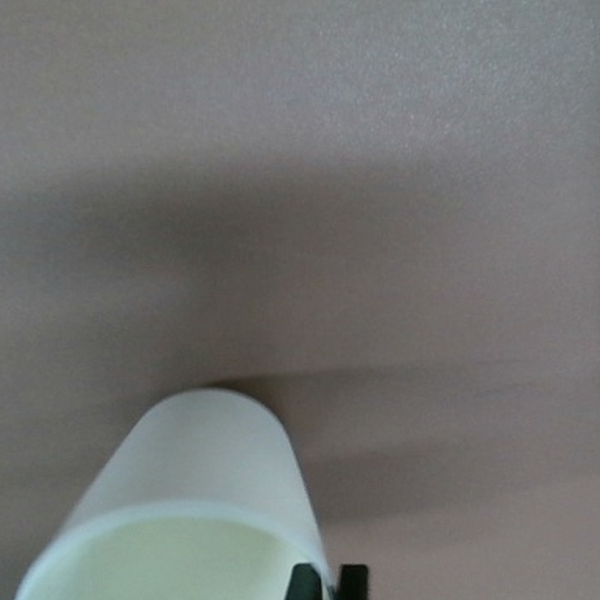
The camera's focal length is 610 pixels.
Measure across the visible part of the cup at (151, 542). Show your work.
True size: about 7.2 cm
Endpoints: (19, 587), (306, 491)
Size in the image = sqrt((306 - 19)^2 + (587 - 491)^2) = 303 px
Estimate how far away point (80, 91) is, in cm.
17.1
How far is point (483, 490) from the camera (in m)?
0.222
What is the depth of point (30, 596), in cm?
13.9
